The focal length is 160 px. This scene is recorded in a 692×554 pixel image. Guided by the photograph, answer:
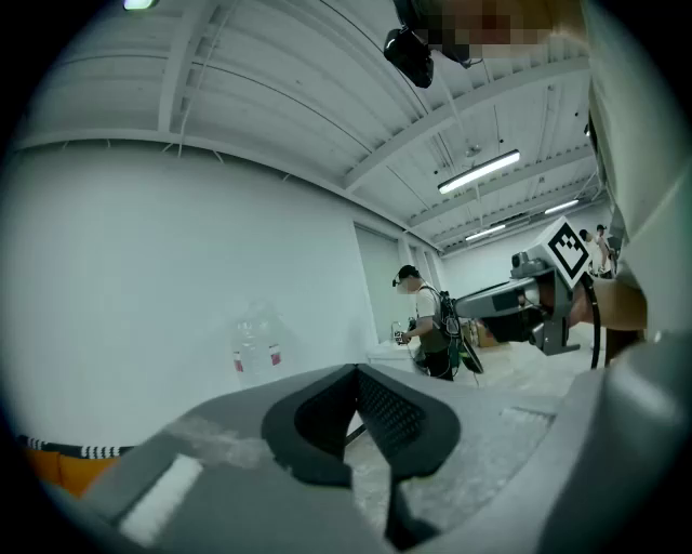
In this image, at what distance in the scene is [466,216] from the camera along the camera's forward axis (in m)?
3.190

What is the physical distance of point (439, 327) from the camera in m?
1.311

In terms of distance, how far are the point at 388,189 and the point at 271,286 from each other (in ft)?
7.064

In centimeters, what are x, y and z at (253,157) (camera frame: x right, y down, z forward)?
(-84.4, -108.9, 113.8)

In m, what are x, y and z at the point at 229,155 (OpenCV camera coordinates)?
(-1.097, -1.151, 1.098)

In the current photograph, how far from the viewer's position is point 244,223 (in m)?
1.135

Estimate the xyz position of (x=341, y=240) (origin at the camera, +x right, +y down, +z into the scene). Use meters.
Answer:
(-0.082, -0.447, 1.864)

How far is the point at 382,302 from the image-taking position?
230.4cm

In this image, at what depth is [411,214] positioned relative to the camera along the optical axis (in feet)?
10.163

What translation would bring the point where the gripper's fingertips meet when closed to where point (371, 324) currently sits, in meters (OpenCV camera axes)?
(0.265, 0.476, 1.761)

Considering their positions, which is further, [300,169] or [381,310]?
[381,310]

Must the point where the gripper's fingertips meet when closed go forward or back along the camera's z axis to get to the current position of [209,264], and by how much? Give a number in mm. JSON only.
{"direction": "forward", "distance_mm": 793}

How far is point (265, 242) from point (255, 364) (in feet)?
3.014

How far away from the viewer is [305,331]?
1.281 m

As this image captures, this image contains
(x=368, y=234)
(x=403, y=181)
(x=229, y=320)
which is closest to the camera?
(x=229, y=320)

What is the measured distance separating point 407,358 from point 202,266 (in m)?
1.825

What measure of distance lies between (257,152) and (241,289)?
3.960 feet

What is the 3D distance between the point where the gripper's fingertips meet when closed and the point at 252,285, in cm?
120.0

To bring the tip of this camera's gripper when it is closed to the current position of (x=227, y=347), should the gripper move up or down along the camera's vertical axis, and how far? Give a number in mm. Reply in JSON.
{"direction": "down", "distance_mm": 387}

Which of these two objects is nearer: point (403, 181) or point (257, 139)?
point (257, 139)

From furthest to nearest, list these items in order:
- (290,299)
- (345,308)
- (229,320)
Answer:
(345,308) → (290,299) → (229,320)

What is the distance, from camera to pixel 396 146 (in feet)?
4.525

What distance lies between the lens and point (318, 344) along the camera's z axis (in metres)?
1.333

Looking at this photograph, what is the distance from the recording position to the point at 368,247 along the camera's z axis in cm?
245.1

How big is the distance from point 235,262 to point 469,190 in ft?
12.110

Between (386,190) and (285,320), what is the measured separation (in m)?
2.284
